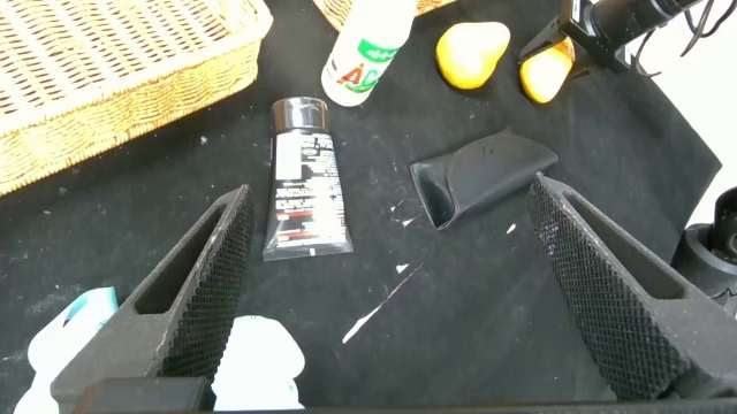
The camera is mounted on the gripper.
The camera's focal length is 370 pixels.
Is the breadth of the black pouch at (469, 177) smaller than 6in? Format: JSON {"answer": true}
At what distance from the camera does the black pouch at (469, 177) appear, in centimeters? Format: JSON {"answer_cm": 37.0}
